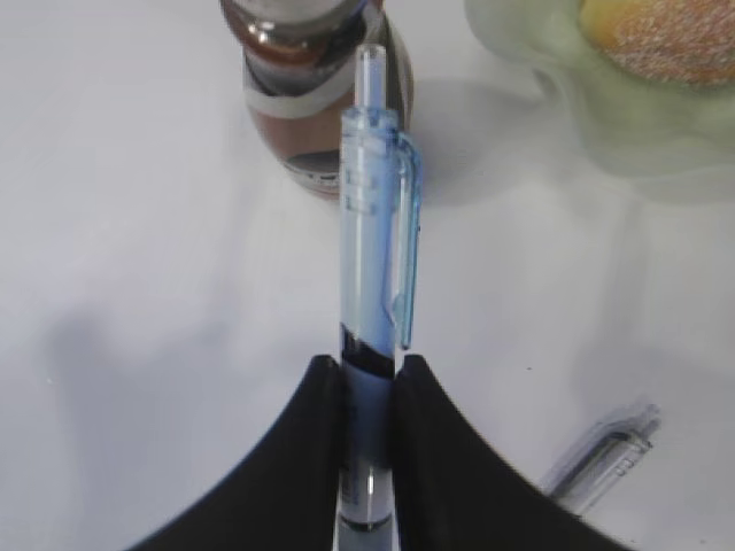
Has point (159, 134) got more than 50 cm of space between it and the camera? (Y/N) N
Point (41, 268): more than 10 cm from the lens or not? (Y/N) Y
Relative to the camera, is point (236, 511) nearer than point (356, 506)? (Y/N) Y
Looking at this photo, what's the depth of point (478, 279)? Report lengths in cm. The distance between the lens and point (478, 279) is 26.1 cm.
